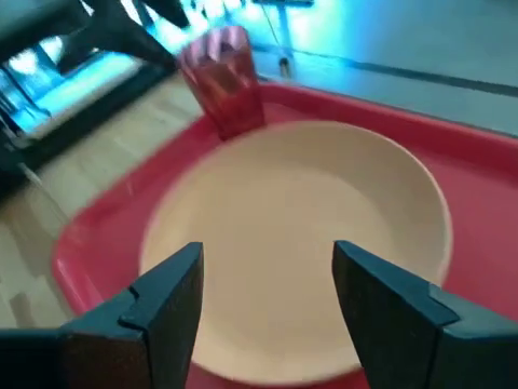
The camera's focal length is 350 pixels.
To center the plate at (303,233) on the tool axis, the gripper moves 4.7 cm to the right and 8.6 cm down.
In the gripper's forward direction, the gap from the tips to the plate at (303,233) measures 18.7 cm.
